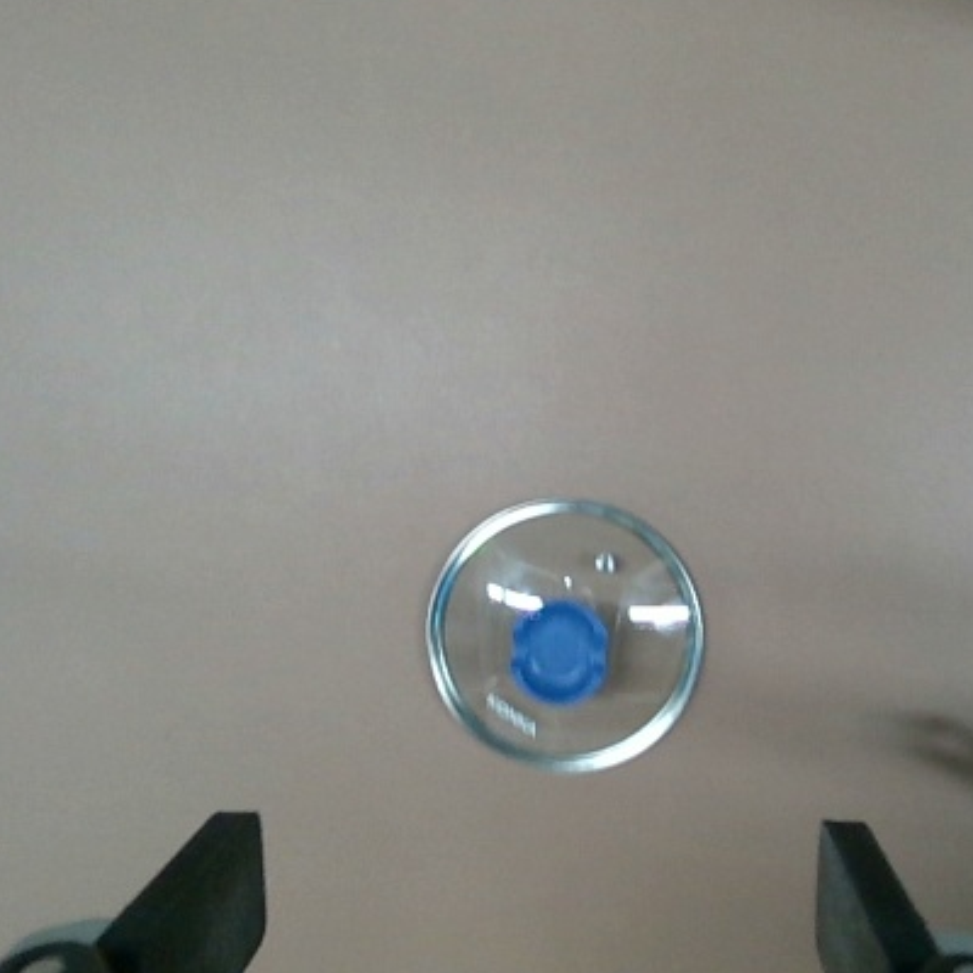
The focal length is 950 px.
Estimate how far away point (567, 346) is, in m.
0.592
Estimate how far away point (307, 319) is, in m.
0.594
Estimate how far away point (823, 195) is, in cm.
58.4
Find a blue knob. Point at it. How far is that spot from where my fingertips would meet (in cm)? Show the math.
Where the fingertips would meet: at (542, 875), depth ≈ 16.4 cm
Blue knob: at (558, 640), depth ≈ 54.4 cm
Ahead = object depth − fingertip depth = 54.4 − 16.4 = 38.0 cm
Right of the fingertips ≈ -1.4 cm
Down from the fingertips ≈ 0.8 cm
Total distance = √(ahead² + right² + down²) = √(38.0² + (-1.4)² + 0.8²) = 38.0 cm
